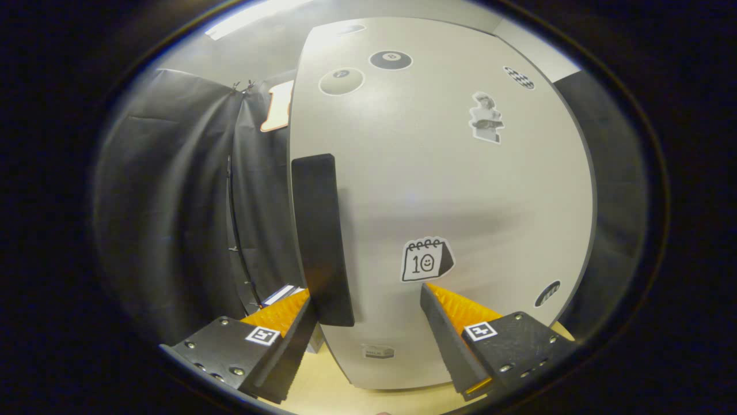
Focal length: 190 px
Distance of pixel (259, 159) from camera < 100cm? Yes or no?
yes
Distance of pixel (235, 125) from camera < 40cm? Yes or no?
no
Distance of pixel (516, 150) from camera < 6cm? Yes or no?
no
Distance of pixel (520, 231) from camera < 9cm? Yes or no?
no
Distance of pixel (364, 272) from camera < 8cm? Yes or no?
no
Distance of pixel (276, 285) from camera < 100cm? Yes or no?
yes
